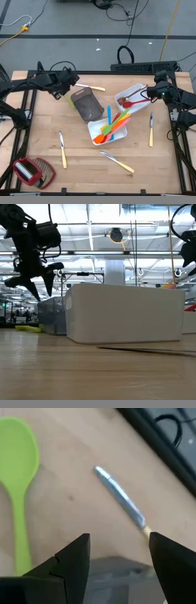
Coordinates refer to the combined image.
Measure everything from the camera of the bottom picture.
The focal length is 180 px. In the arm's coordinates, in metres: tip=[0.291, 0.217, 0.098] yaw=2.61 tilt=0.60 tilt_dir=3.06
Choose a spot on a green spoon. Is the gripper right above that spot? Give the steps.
Green spoon: pixel (13, 473)
Where the gripper would land: (62, 516)
Offset right in the image ≈ -0.048 m
Offset up in the image ≈ 0.046 m
Image right, in the arm's axes = (cos(yaw), sin(yaw)) = (cos(2.61), sin(2.61)) = (-0.862, 0.507)
Image up, in the arm's axes = (-sin(yaw), cos(yaw)) = (-0.507, -0.862)
Move = offset right × image right + offset up × image up = -0.048 × (-0.862, 0.507) + 0.046 × (-0.507, -0.862) = (0.018, -0.064) m
Target = tip + move = (0.291, 0.217) + (0.018, -0.064) = (0.309, 0.153) m
Length of the move = √(0.018² + (-0.064)²) = 0.066 m
Lined up (within 0.02 m)? 0.066 ≥ 0.02, so no
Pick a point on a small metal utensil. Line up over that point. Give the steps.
Small metal utensil: pixel (120, 501)
Where the gripper would land: (62, 516)
Offset right in the image ≈ 0.078 m
Offset up in the image ≈ 0.013 m
Image right, in the arm's axes = (cos(yaw), sin(yaw)) = (cos(2.61), sin(2.61)) = (-0.862, 0.507)
Image up, in the arm's axes = (-sin(yaw), cos(yaw)) = (-0.507, -0.862)
Move = offset right × image right + offset up × image up = 0.078 × (-0.862, 0.507) + 0.013 × (-0.507, -0.862) = (-0.074, 0.028) m
Target = tip + move = (0.291, 0.217) + (-0.074, 0.028) = (0.217, 0.245) m
Length of the move = √((-0.074)² + 0.028²) = 0.079 m
Lined up already (within 0.02 m)? 0.079 ≥ 0.02, so no
